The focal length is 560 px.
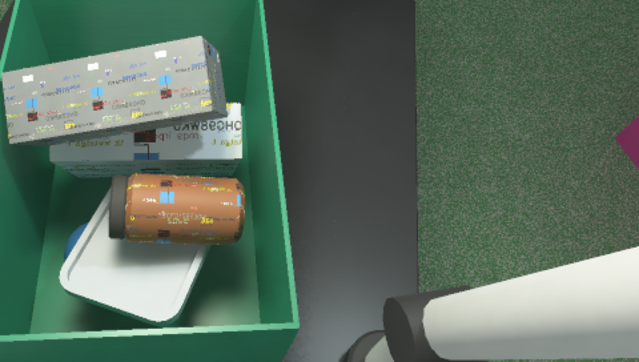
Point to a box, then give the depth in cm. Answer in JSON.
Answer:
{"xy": [115, 93], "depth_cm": 47.2}

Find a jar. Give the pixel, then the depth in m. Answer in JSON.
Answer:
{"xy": [176, 209], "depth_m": 0.511}

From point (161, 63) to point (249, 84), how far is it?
0.24 m

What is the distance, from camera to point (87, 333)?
0.39 metres

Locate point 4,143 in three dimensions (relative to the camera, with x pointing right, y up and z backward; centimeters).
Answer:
(-29.9, 3.5, -49.3)

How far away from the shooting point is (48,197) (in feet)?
2.13

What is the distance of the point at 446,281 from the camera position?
1.57 metres

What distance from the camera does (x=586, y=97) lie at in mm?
2032

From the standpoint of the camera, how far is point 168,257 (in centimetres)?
56.6

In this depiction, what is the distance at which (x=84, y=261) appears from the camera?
1.806ft

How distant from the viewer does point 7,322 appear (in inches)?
19.97

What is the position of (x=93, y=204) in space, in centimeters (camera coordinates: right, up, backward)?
(-28.2, -3.0, -66.6)

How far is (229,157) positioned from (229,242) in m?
0.09

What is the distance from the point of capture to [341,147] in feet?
2.57

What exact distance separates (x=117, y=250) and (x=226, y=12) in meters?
0.29
